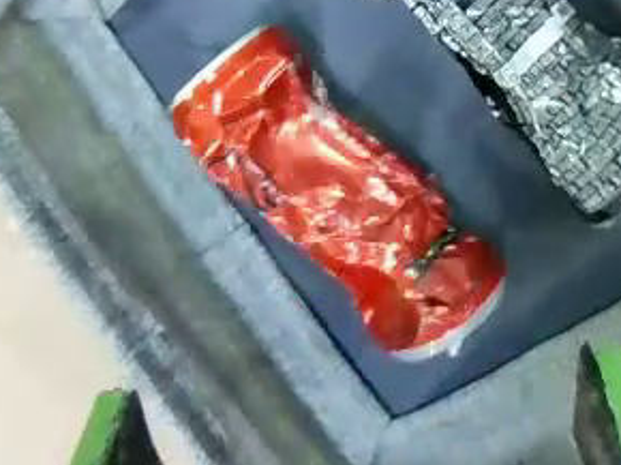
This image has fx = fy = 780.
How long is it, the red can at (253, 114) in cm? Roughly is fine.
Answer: Roughly 12cm.
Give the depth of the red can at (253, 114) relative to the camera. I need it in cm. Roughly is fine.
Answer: The depth is 25cm.
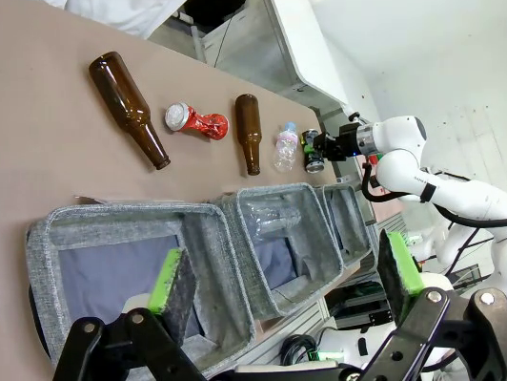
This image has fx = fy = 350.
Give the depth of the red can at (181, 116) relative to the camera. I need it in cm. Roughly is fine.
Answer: The depth is 57cm.
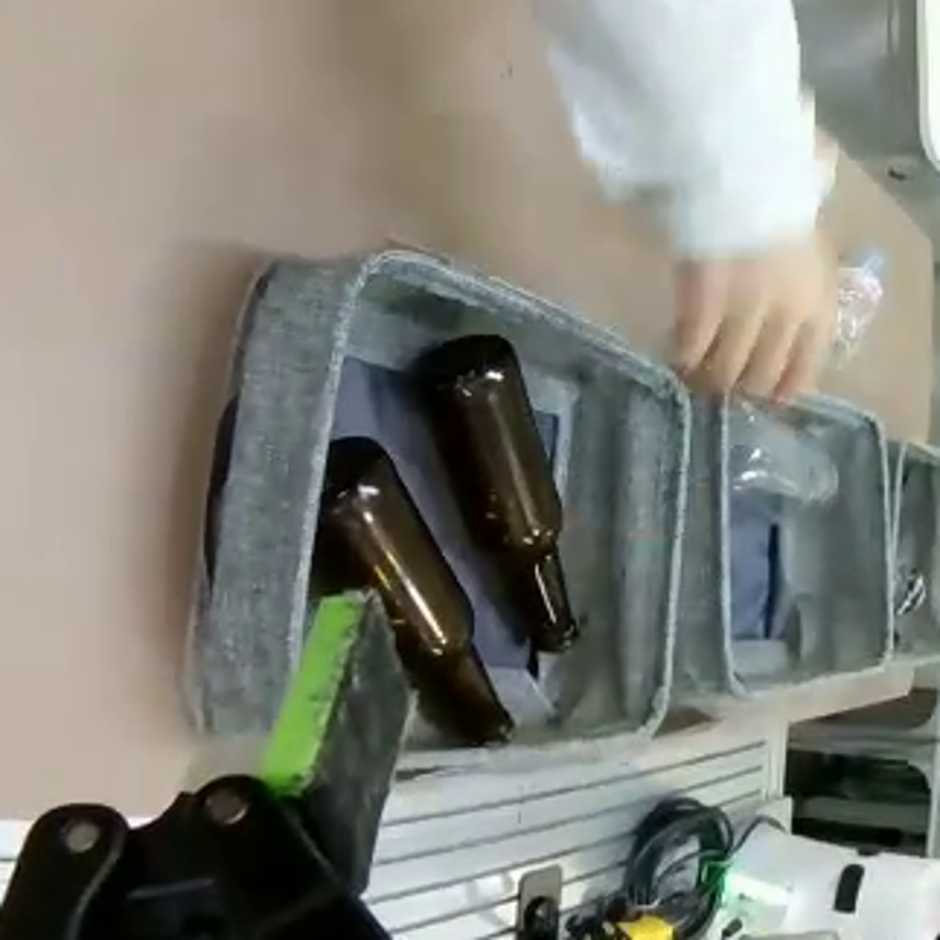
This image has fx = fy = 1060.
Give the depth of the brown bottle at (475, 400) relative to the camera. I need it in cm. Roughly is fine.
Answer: The depth is 53cm.
